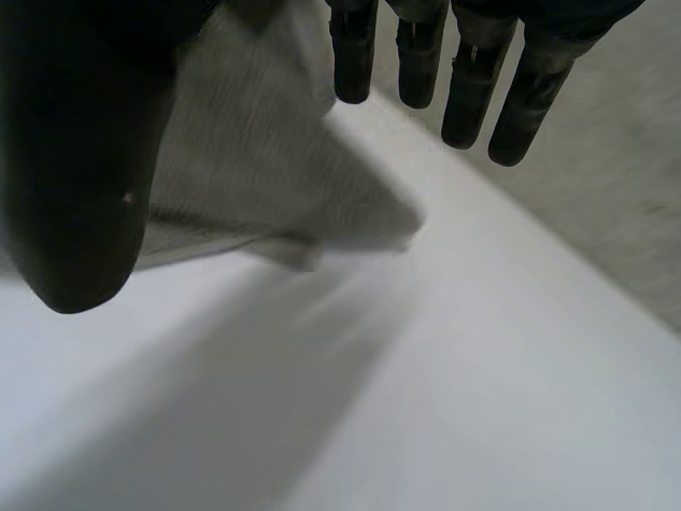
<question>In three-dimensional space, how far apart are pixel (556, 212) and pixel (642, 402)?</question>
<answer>approx. 28 cm</answer>
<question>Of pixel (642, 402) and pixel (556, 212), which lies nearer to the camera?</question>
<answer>pixel (642, 402)</answer>
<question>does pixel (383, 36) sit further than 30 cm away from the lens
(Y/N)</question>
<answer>Y</answer>
